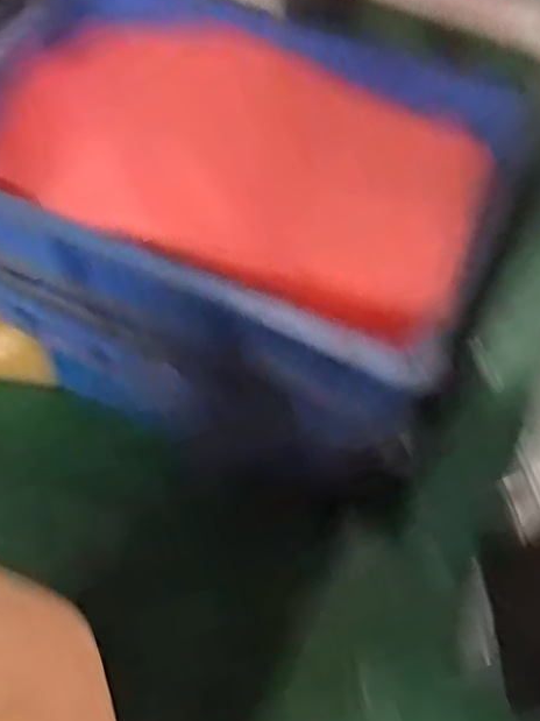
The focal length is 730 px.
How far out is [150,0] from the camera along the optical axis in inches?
35.80

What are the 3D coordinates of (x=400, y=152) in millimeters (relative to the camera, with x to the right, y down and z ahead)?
(161, -256, 938)

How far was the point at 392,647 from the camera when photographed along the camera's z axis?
1.409ft

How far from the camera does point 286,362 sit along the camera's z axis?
753mm

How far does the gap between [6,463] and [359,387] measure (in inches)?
24.21

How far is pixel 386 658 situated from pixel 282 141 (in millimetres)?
706

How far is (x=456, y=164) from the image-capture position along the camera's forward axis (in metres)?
0.921

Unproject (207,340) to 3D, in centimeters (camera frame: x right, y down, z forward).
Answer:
(-6.8, -2.0, 79.0)

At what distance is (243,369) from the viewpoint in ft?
2.684

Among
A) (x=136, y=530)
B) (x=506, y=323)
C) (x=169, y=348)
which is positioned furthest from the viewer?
(x=136, y=530)

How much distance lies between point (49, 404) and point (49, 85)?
489 mm

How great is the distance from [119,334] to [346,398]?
13.10 inches

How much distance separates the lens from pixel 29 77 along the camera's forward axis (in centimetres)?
85.8

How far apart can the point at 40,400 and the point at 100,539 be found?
0.256m

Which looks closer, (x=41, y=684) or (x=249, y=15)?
(x=41, y=684)

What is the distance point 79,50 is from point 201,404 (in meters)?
0.443

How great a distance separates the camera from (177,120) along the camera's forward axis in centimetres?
92.9

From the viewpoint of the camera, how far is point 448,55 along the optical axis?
0.876m

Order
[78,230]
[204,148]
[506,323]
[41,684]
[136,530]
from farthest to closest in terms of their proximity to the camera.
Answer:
[136,530] → [204,148] → [78,230] → [506,323] → [41,684]

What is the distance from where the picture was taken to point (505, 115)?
2.878ft

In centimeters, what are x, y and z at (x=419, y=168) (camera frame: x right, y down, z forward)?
(18.4, -23.5, 93.6)

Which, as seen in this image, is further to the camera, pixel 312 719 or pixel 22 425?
pixel 22 425

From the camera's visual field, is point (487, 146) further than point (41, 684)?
Yes
